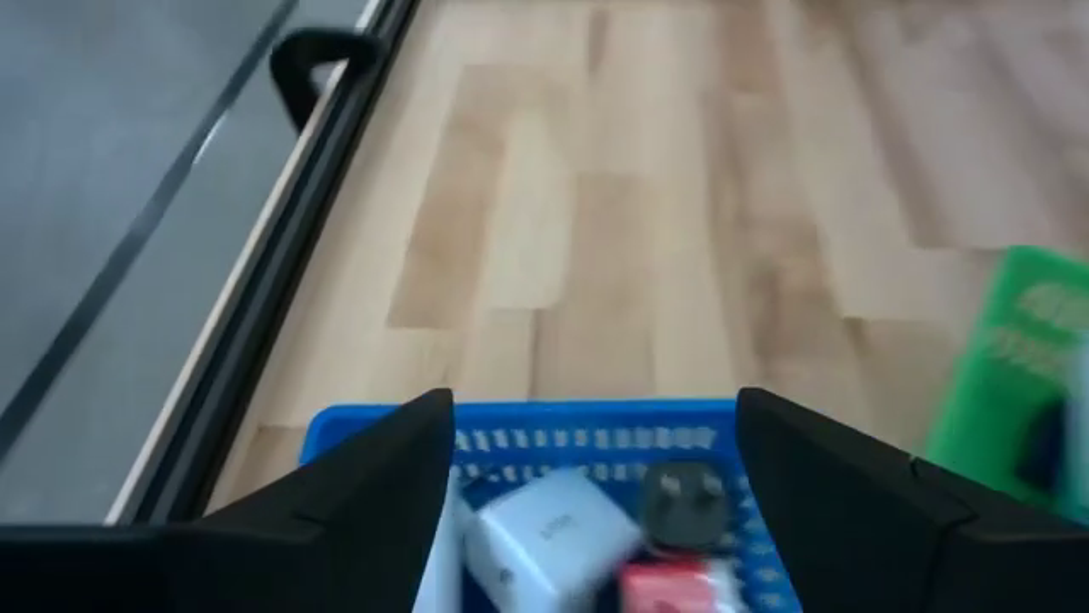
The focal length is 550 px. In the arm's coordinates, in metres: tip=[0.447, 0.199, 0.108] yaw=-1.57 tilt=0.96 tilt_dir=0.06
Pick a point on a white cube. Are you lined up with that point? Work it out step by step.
White cube: at (543, 532)
Where the gripper would land if lowered straight down: (603, 514)
Gap right in the picture ≈ -0.019 m
Gap up in the picture ≈ -0.006 m
Picture right, in the arm's axes = (cos(yaw), sin(yaw)) = (cos(-1.57), sin(-1.57)) = (0.001, -1.000)
Picture up, in the arm's axes = (-sin(yaw), cos(yaw)) = (1.000, 0.001)
Move = gap right × picture right + gap up × picture up = -0.019 × (0.001, -1.000) + (-0.006) × (1.000, 0.001) = (-0.006, 0.019) m
Target = tip + move = (0.447, 0.199) + (-0.006, 0.019) = (0.441, 0.218) m
Distance to move = √((-0.006)² + 0.019²) = 0.01992 m
Lined up (within 0.02 m)? 0.01992 < 0.02, so yes
